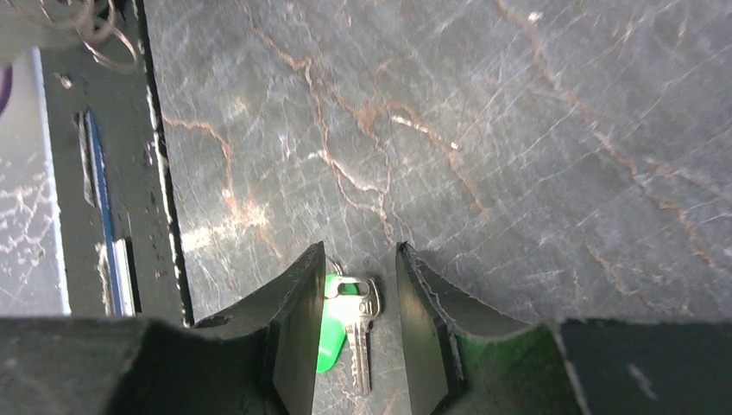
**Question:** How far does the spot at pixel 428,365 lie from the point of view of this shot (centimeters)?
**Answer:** about 8 centimeters

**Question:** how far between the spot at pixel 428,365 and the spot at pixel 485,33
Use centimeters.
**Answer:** about 13 centimeters

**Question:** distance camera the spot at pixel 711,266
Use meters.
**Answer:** about 0.12 meters

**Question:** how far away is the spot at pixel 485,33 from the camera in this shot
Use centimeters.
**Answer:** about 15 centimeters

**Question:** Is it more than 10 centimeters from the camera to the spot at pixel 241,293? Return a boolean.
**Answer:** true

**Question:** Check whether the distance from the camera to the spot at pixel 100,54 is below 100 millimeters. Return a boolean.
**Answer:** false

